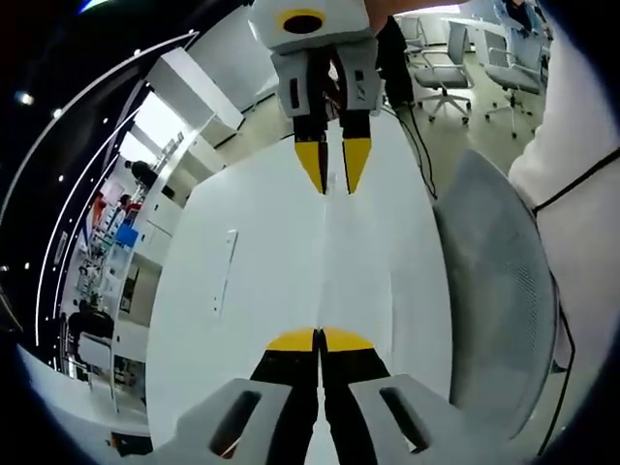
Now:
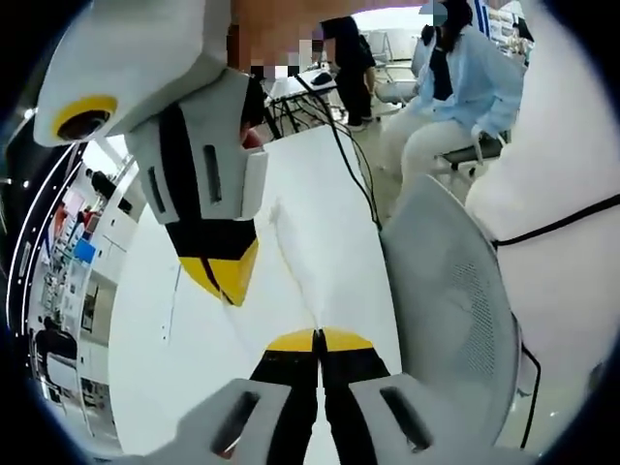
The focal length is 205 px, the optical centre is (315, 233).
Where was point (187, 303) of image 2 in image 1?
[242, 276]
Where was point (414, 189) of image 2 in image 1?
[464, 165]
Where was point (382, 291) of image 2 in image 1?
[435, 261]
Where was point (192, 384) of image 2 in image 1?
[240, 355]
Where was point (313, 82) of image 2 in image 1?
hidden
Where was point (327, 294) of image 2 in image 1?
[385, 263]
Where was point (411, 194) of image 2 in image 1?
[461, 170]
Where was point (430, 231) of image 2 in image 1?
[479, 203]
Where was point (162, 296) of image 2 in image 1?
[214, 271]
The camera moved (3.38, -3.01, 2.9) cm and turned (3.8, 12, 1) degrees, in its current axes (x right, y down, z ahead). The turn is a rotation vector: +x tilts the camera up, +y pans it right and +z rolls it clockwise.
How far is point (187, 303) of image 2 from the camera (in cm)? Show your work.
Match in image 1: (242, 276)
Lens distortion: too large to triangulate
Depth by eye ≈ 44.8 cm
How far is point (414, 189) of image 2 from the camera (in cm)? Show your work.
Match in image 1: (464, 165)
Lens distortion: too large to triangulate
Depth by eye ≈ 28.6 cm
